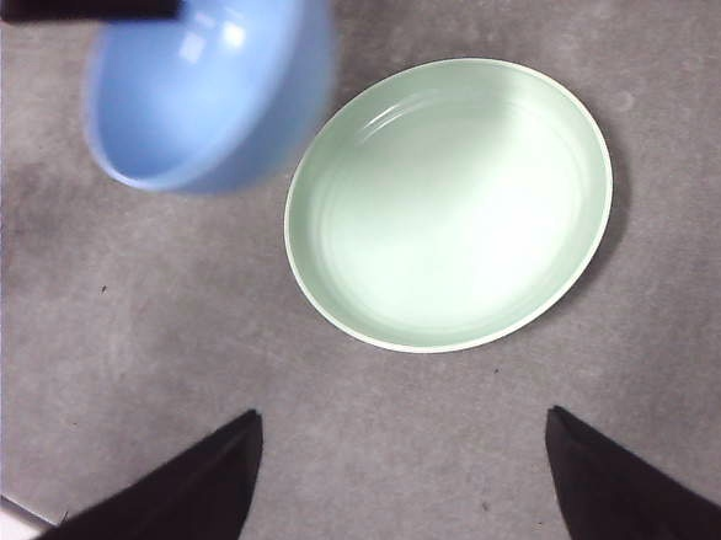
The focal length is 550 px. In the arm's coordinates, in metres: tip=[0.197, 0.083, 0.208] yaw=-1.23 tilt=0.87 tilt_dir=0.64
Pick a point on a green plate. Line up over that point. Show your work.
Green plate: at (449, 203)
Going straight down, the gripper lands at: (521, 504)
Offset right in the image ≈ -0.028 m
Offset up in the image ≈ 0.179 m
Image right, in the arm's axes = (cos(yaw), sin(yaw)) = (cos(-1.23), sin(-1.23)) = (0.334, -0.942)
Image up, in the arm's axes = (-sin(yaw), cos(yaw)) = (0.942, 0.334)
Move = offset right × image right + offset up × image up = -0.028 × (0.334, -0.942) + 0.179 × (0.942, 0.334) = (0.159, 0.086) m
Target = tip + move = (0.197, 0.083) + (0.159, 0.086) = (0.356, 0.169) m
Length of the move = √(0.159² + 0.086²) = 0.181 m
Lined up before moving (within 0.02 m)? 0.181 ≥ 0.02, so no
